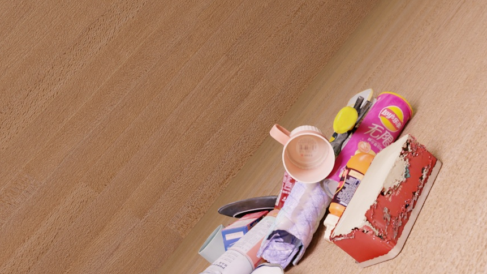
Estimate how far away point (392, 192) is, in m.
0.63
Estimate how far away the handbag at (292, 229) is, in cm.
93.2
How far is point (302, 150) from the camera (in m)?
0.83
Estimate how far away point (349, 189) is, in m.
0.77
